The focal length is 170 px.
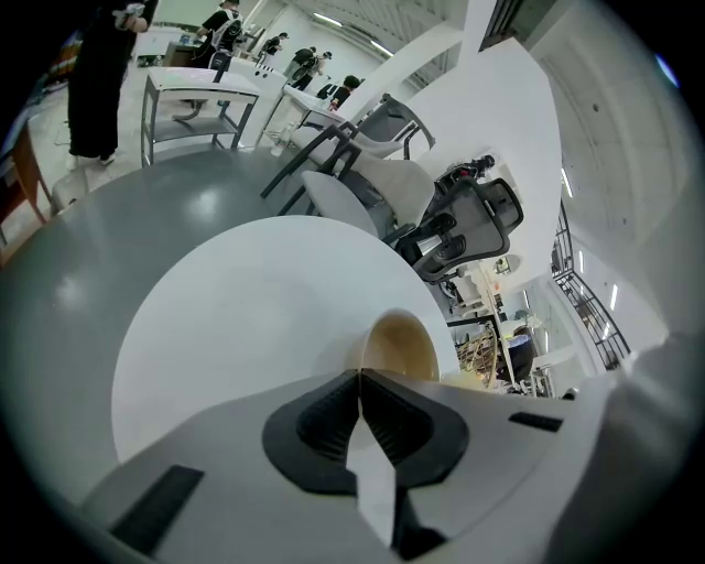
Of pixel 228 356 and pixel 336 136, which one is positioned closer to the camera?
pixel 228 356

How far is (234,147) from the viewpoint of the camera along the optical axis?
0.899 m

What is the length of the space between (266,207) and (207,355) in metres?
1.099

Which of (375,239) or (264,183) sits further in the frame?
(264,183)

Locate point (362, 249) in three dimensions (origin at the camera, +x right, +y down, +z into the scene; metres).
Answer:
(0.012, -0.052, 0.245)

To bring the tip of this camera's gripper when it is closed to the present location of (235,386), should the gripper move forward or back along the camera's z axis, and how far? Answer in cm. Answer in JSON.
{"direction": "back", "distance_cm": 2.2}

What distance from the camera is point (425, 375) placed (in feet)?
0.503

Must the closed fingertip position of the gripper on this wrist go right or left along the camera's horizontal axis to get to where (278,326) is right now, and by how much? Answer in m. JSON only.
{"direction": "left", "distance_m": 0.070}

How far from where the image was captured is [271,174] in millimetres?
1058

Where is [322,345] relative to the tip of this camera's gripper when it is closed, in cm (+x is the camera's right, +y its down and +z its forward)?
(-3.8, 0.2, 3.5)

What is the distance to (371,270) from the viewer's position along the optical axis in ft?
0.789

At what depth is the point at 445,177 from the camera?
166.7 cm

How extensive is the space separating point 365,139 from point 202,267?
1.302 meters

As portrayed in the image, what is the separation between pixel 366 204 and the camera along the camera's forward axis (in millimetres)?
1902

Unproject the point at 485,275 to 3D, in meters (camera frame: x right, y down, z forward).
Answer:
(2.386, -0.157, 2.598)

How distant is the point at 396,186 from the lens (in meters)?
0.811

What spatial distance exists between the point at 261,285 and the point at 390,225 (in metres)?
2.192

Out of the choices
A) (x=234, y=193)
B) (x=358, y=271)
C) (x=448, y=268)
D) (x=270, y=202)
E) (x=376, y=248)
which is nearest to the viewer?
(x=358, y=271)

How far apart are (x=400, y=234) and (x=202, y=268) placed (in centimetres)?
62.6

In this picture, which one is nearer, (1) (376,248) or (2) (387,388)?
(2) (387,388)

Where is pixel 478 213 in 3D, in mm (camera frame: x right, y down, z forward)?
(719, -416, 795)

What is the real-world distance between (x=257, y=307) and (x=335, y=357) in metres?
0.082

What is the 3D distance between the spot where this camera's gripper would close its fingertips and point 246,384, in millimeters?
87

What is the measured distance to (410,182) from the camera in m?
0.776

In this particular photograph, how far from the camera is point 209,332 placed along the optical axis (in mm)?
91

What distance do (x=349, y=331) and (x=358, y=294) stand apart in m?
0.049

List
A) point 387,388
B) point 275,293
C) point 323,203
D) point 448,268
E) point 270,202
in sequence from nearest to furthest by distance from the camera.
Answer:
point 387,388
point 275,293
point 323,203
point 270,202
point 448,268
